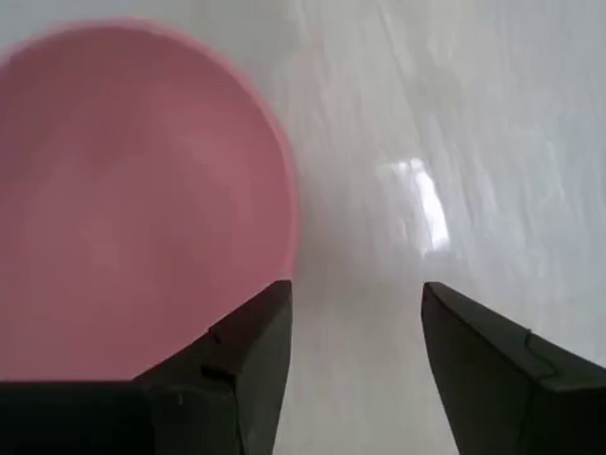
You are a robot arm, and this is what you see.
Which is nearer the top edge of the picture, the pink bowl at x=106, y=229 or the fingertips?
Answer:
the pink bowl at x=106, y=229
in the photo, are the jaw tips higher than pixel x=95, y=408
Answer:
yes
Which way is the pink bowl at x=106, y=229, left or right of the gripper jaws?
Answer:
left
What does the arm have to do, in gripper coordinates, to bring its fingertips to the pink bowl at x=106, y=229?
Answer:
12.8 centimeters to the left, 2.3 centimeters down, 11.4 centimeters forward
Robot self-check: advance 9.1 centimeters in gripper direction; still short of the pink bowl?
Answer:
yes
